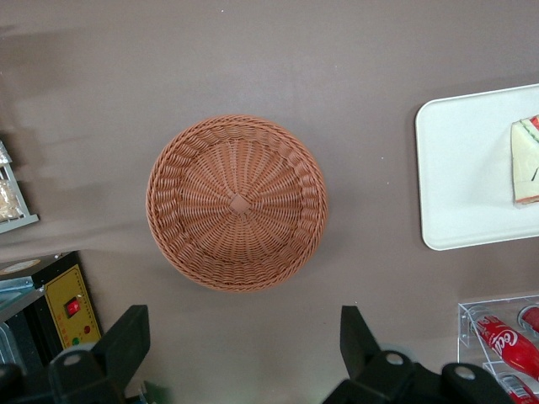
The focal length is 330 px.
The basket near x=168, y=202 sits 42.6 cm from the gripper's fingertips.
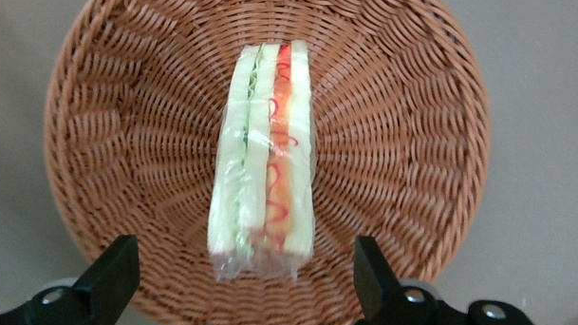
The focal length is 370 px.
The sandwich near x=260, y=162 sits 4.4 cm from the gripper's fingertips.
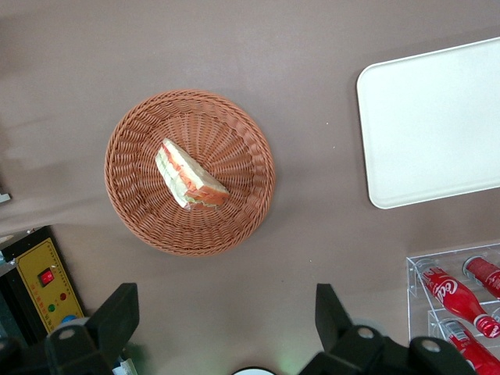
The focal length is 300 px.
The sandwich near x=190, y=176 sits 32.0 cm from the gripper's fingertips.
